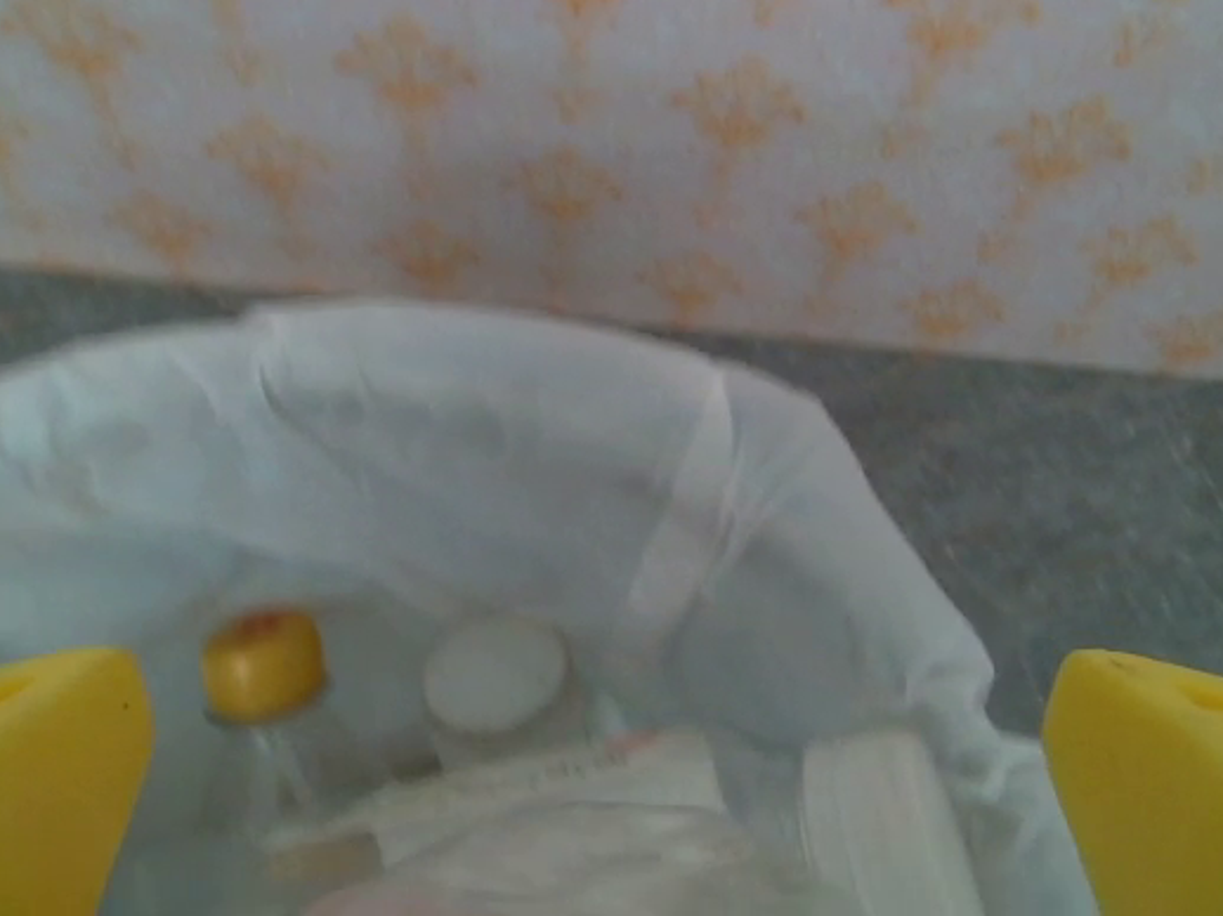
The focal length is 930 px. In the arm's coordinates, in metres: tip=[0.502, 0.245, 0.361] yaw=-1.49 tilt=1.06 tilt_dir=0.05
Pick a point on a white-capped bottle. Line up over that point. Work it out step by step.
White-capped bottle: at (494, 678)
Spot straight below the gripper: (553, 902)
Offset right in the image ≈ -0.018 m
Offset up in the image ≈ 0.037 m
Image right, in the arm's axes = (cos(yaw), sin(yaw)) = (cos(-1.49), sin(-1.49)) = (0.081, -0.997)
Image up, in the arm's axes = (-sin(yaw), cos(yaw)) = (0.997, 0.081)
Move = offset right × image right + offset up × image up = -0.018 × (0.081, -0.997) + 0.037 × (0.997, 0.081) = (0.035, 0.021) m
New position = tip + move = (0.502, 0.245) + (0.035, 0.021) = (0.537, 0.266) m
Distance to move = √(0.035² + 0.021²) = 0.041 m
Already lined up (within 0.02 m)? 0.041 ≥ 0.02, so no
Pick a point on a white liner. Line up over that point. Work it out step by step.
White liner: at (541, 449)
Spot straight below the gripper: (553, 902)
Offset right in the image ≈ -0.008 m
Offset up in the image ≈ 0.055 m
Image right, in the arm's axes = (cos(yaw), sin(yaw)) = (cos(-1.49), sin(-1.49)) = (0.081, -0.997)
Image up, in the arm's axes = (-sin(yaw), cos(yaw)) = (0.997, 0.081)
Move = offset right × image right + offset up × image up = -0.008 × (0.081, -0.997) + 0.055 × (0.997, 0.081) = (0.054, 0.012) m
New position = tip + move = (0.502, 0.245) + (0.054, 0.012) = (0.556, 0.257) m
Distance to move = √(0.054² + 0.012²) = 0.055 m
Already lined up (within 0.02 m)? 0.055 ≥ 0.02, so no
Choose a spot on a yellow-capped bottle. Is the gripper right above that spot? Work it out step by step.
Yellow-capped bottle: at (267, 666)
Spot straight below the gripper: (553, 902)
Offset right in the image ≈ -0.075 m
Offset up in the image ≈ 0.040 m
Image right, in the arm's axes = (cos(yaw), sin(yaw)) = (cos(-1.49), sin(-1.49)) = (0.081, -0.997)
Image up, in the arm's axes = (-sin(yaw), cos(yaw)) = (0.997, 0.081)
Move = offset right × image right + offset up × image up = -0.075 × (0.081, -0.997) + 0.040 × (0.997, 0.081) = (0.034, 0.078) m
New position = tip + move = (0.502, 0.245) + (0.034, 0.078) = (0.536, 0.323) m
Distance to move = √(0.034² + 0.078²) = 0.085 m
Lined up (within 0.02 m)? 0.085 ≥ 0.02, so no
